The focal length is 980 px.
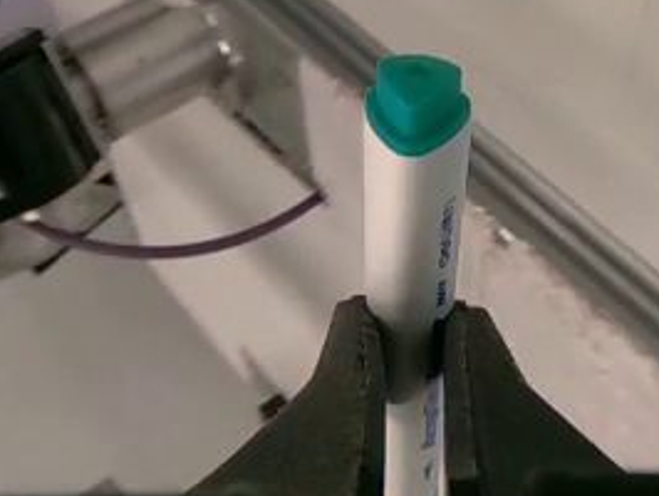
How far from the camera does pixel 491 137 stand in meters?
0.371

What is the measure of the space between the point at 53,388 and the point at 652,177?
2.215 metres

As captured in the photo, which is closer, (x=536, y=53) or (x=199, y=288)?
(x=536, y=53)

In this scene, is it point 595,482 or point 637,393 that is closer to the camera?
point 595,482

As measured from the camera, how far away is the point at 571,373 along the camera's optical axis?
408 mm

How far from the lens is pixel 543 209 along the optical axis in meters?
0.366

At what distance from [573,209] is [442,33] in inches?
3.23

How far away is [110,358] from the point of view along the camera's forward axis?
94.10 inches

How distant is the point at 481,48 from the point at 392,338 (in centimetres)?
22.9

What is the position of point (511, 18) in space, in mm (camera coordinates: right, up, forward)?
(61, 77, 318)

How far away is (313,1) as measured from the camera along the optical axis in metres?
0.435

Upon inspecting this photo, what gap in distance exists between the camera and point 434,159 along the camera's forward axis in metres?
0.112

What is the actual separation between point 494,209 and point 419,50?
0.235 ft

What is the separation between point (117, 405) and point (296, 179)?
6.173 feet

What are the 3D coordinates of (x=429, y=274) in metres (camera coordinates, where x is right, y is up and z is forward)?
(0.013, -0.003, 0.126)

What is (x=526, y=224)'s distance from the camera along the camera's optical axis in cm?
38.1

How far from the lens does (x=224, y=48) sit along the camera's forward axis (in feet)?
1.736

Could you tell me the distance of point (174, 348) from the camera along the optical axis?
2404 millimetres

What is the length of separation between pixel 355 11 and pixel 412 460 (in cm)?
29.3

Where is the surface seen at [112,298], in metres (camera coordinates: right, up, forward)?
(-0.518, -0.118, 2.436)

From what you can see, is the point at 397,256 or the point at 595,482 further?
the point at 397,256

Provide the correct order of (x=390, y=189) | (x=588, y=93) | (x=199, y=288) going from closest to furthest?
1. (x=390, y=189)
2. (x=588, y=93)
3. (x=199, y=288)

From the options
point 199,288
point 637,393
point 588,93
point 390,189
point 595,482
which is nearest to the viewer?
point 595,482
